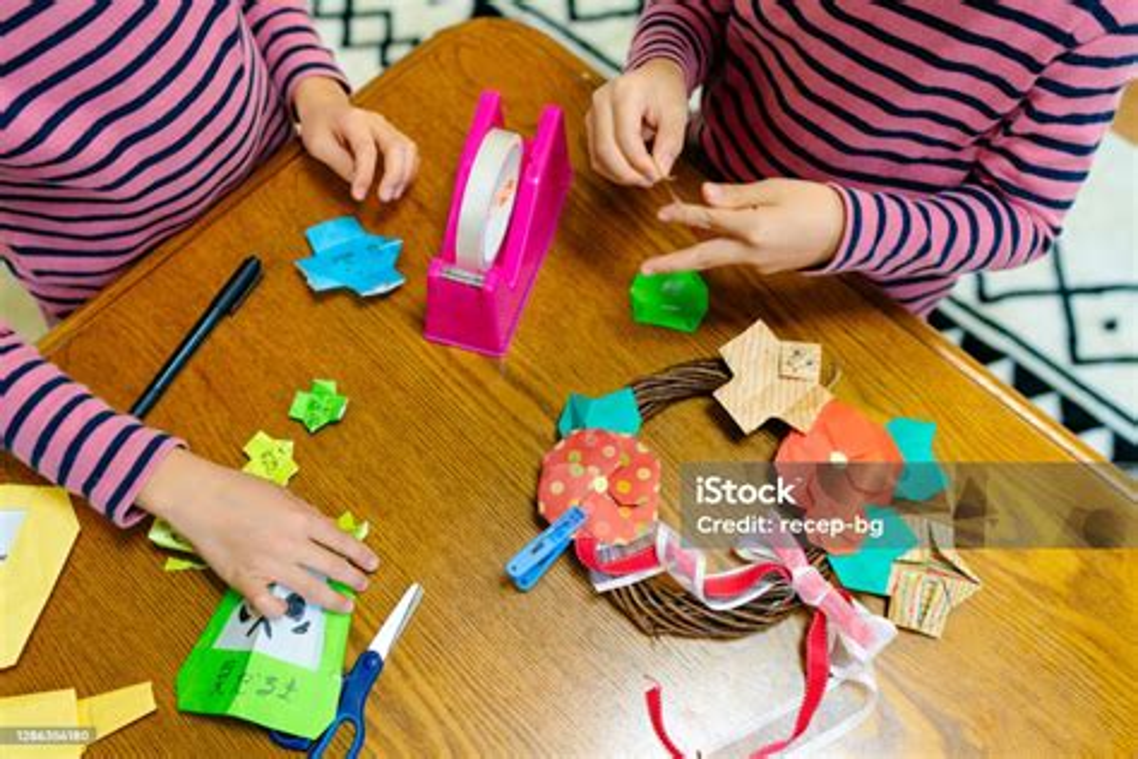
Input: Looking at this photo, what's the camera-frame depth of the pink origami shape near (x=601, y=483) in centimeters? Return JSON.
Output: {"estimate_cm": 80.7}
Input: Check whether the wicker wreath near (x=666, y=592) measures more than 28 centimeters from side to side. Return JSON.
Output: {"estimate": false}
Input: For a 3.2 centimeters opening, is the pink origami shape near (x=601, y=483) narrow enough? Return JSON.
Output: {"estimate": false}
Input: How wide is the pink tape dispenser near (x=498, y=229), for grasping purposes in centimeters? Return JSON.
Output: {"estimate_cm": 6.5}
